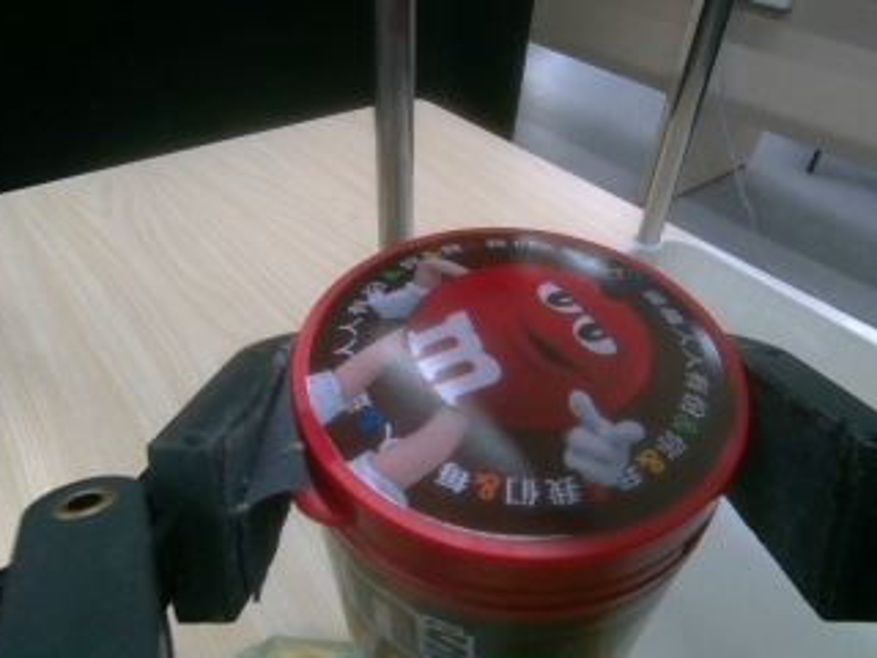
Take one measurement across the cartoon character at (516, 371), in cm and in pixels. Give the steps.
Physical size: about 4.6 cm
Endpoints: (310, 390), (648, 360)
Size in the image = sqrt((648 - 310)^2 + (390 - 360)^2) = 339 px
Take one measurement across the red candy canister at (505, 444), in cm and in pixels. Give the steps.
Physical size: about 5.3 cm
Endpoints: (308, 444), (741, 444)
Size in the image = 741 - 308 = 433 px
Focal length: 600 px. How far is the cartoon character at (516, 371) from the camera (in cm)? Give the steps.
Depth = focal length * physical size / size in the image = 600 * 4.6 / 339 = 8.1 cm
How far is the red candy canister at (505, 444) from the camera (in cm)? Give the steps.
Depth = focal length * physical size / size in the image = 600 * 5.3 / 433 = 7.3 cm
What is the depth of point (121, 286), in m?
0.39
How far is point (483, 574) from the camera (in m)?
0.06
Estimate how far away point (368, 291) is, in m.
0.09
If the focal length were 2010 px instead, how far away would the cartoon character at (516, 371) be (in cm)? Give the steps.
Depth = focal length * physical size / size in the image = 2010 * 4.6 / 339 = 27.3 cm
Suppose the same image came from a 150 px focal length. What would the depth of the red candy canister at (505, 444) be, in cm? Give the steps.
Depth = focal length * physical size / size in the image = 150 * 5.3 / 433 = 1.8 cm
